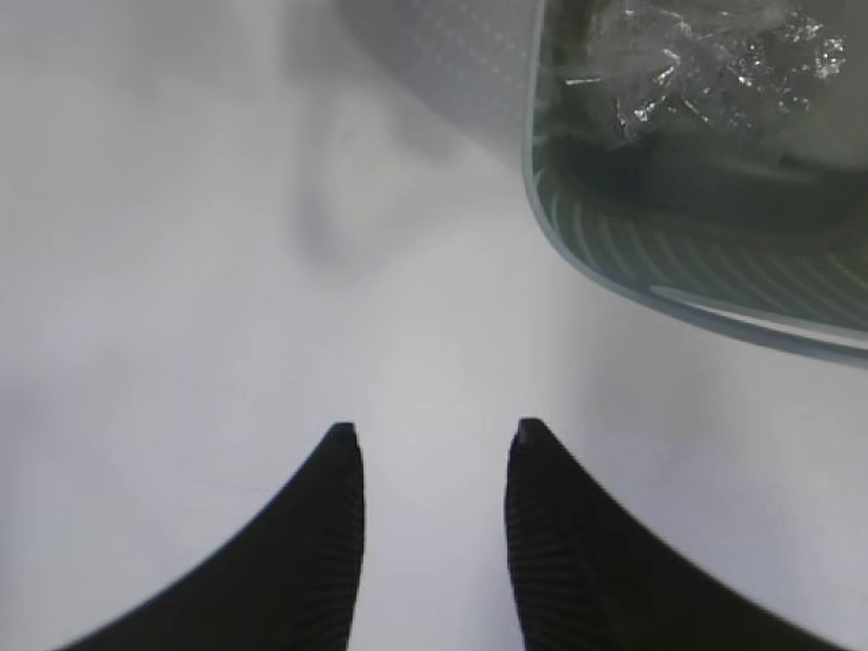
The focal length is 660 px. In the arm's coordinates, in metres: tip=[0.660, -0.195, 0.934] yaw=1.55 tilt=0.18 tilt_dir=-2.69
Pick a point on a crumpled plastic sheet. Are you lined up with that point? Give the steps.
Crumpled plastic sheet: pixel (705, 61)
Spot straight below the gripper: (453, 273)
Offset right in the image ≈ 0.078 m
Offset up in the image ≈ 0.073 m
Image right, in the arm's axes = (cos(yaw), sin(yaw)) = (cos(1.55), sin(1.55)) = (0.021, 1.000)
Image up, in the arm's axes = (-sin(yaw), cos(yaw)) = (-1.000, 0.021)
Move = offset right × image right + offset up × image up = 0.078 × (0.021, 1.000) + 0.073 × (-1.000, 0.021) = (-0.071, 0.080) m
Goal = tip + move = (0.660, -0.195) + (-0.071, 0.080) = (0.589, -0.115) m
Distance to move = √((-0.071)² + 0.080²) = 0.107 m
Lined up (within 0.02 m)? 0.107 ≥ 0.02, so no
